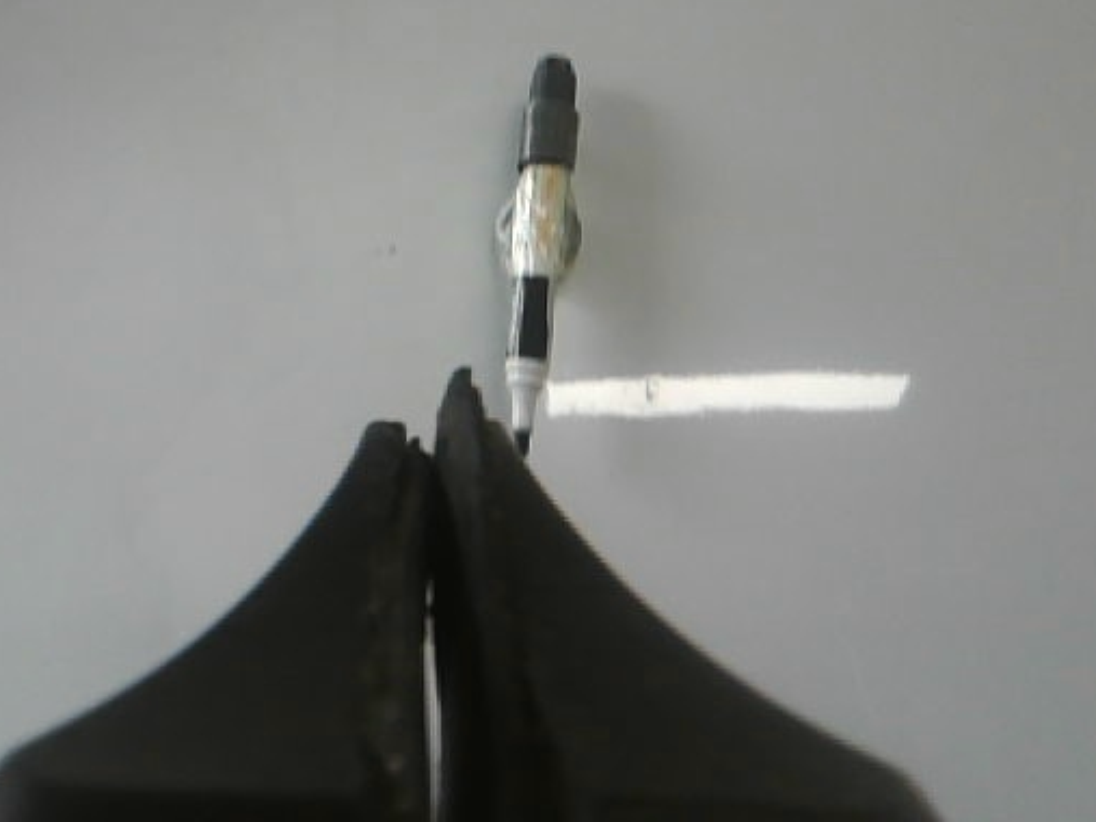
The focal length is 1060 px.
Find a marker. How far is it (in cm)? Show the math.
Pixel: (539, 226)
Edges: (536, 66), (542, 392)
Size in pixels = √((542 − 536)² + (392 − 66)²) = 326 px
True size ≈ 11.7 cm
Distance from the camera = focal length × true size ÷ size in pixels = 1060 × 11.7 ÷ 326 = 38.0 cm
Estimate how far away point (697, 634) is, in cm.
35.5
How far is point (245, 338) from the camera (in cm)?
37.6
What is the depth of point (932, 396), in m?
0.367
